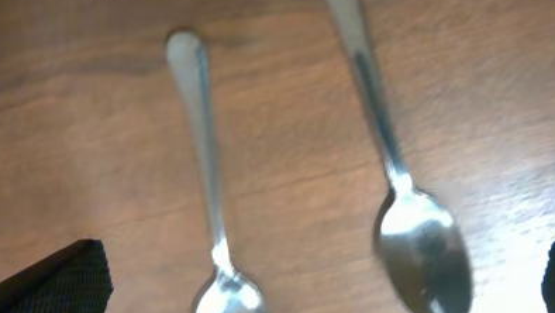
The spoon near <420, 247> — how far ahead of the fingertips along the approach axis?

About 4 inches along the axis.

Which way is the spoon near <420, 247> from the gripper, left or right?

That's right.

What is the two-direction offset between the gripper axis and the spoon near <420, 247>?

It's 2 inches to the right and 4 inches down.

